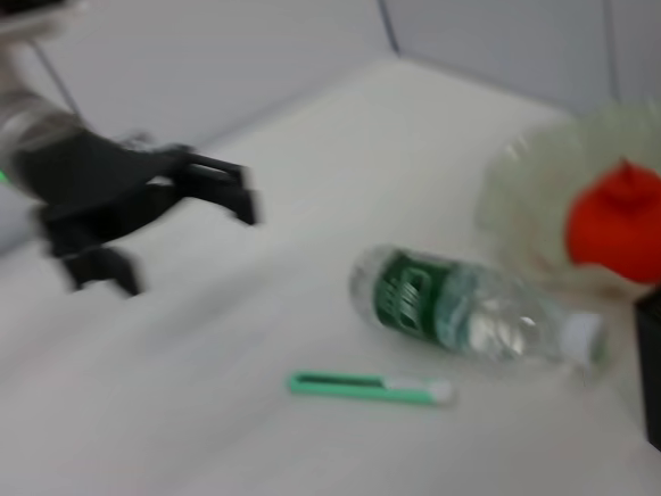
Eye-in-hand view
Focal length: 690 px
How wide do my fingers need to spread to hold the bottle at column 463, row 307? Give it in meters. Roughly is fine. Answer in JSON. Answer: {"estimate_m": 0.06}
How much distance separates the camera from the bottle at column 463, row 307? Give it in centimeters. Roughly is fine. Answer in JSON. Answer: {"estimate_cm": 44}
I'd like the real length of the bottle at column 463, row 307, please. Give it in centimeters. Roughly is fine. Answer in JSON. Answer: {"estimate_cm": 18}
